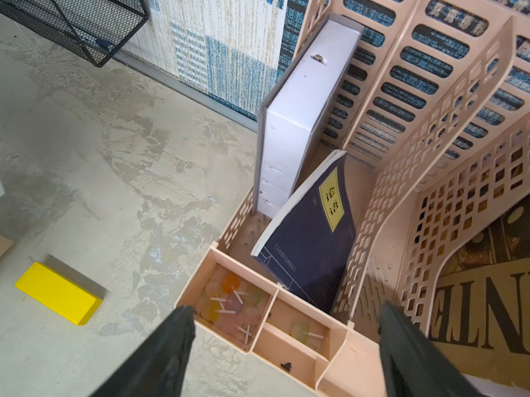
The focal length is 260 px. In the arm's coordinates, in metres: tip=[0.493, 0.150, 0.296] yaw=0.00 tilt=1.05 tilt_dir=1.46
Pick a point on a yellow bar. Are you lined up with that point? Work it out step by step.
Yellow bar: pixel (40, 283)
Going straight down, the gripper lands at: (251, 347)
Offset right in the image ≈ -0.249 m
Offset up in the image ≈ 0.058 m
Image right, in the arm's axes = (cos(yaw), sin(yaw)) = (cos(0.00), sin(0.00)) = (1.000, 0.000)
Image up, in the arm's axes = (-sin(yaw), cos(yaw)) = (0.000, 1.000)
Move = offset right × image right + offset up × image up = -0.249 × (1.000, 0.000) + 0.058 × (0.000, 1.000) = (-0.249, 0.058) m
Target = tip + move = (0.493, 0.150) + (-0.249, 0.058) = (0.244, 0.208) m
Length of the move = √((-0.249)² + 0.058²) = 0.256 m
Lined up (within 0.02 m)? 0.256 ≥ 0.02, so no
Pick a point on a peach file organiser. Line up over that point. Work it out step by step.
Peach file organiser: pixel (474, 98)
Going straight down, the gripper lands at: (251, 347)
Offset right in the image ≈ 0.174 m
Offset up in the image ≈ 0.178 m
Image right, in the arm's axes = (cos(yaw), sin(yaw)) = (cos(0.00), sin(0.00)) = (1.000, 0.000)
Image up, in the arm's axes = (-sin(yaw), cos(yaw)) = (0.000, 1.000)
Move = offset right × image right + offset up × image up = 0.174 × (1.000, 0.000) + 0.178 × (0.000, 1.000) = (0.174, 0.178) m
Target = tip + move = (0.493, 0.150) + (0.174, 0.178) = (0.667, 0.328) m
Length of the move = √(0.174² + 0.178²) = 0.249 m
Lined up before moving (within 0.02 m)? 0.249 ≥ 0.02, so no
